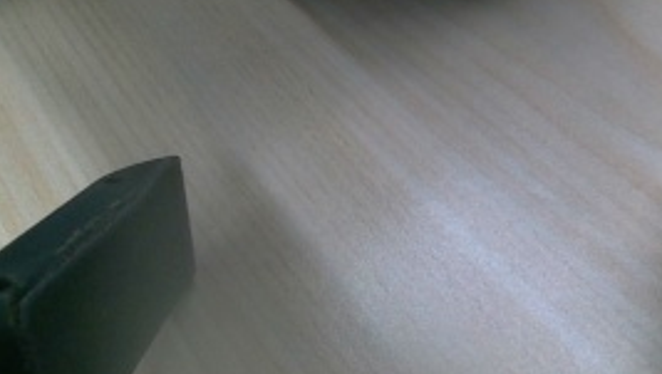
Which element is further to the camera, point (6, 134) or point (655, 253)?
point (6, 134)

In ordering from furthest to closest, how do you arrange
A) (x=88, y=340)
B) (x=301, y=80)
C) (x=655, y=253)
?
(x=301, y=80) → (x=655, y=253) → (x=88, y=340)

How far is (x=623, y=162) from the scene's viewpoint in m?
0.132

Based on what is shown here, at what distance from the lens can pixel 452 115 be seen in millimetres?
144

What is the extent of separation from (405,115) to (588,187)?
5.2 cm

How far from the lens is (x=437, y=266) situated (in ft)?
0.425

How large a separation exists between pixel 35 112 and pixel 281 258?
0.288 feet

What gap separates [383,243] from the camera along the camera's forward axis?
134 mm

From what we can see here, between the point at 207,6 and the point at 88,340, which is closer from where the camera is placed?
the point at 88,340

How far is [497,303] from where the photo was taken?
0.124 meters

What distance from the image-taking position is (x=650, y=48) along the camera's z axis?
142mm

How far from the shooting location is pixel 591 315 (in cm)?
12.0

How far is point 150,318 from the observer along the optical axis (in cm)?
8.5

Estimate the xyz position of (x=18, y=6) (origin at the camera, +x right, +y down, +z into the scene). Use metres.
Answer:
(-0.100, -0.059, 0.184)

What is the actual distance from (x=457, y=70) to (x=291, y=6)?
0.184 feet

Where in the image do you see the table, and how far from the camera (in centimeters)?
(437, 154), 14.0 centimeters

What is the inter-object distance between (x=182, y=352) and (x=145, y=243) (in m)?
0.060

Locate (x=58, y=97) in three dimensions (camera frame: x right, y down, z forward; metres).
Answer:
(-0.079, -0.026, 0.167)
